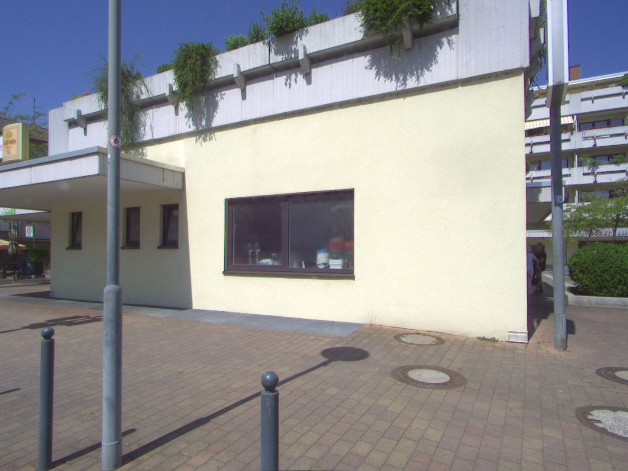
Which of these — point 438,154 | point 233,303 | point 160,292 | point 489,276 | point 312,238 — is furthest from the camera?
point 160,292

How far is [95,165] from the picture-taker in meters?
6.96

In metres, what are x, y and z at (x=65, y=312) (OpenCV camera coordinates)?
(-5.37, 1.60, 8.13)

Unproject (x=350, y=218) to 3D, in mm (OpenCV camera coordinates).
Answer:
(657, -288, 7041)

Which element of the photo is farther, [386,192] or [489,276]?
[386,192]

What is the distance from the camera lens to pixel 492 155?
19.6 ft

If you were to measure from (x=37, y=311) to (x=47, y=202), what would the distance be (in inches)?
170

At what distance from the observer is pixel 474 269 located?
6.03 meters

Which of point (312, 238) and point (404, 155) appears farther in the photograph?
point (312, 238)

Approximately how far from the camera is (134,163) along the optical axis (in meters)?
7.55

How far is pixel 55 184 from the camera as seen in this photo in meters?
8.20

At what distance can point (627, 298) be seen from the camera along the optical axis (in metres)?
10.7

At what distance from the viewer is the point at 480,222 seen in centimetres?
602

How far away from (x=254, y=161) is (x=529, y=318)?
554 cm

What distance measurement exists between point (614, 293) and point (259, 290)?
9.12 m

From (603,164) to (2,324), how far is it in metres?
36.9

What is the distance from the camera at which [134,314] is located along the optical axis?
776 cm

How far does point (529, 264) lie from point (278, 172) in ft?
15.0

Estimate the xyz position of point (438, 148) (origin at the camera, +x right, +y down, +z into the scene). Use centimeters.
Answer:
(200, -136, 632)

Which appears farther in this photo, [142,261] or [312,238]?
[142,261]

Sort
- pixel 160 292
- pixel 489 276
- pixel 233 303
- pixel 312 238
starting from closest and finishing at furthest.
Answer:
pixel 489 276 < pixel 312 238 < pixel 233 303 < pixel 160 292

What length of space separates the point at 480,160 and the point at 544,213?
9593mm

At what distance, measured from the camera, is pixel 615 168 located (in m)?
29.8
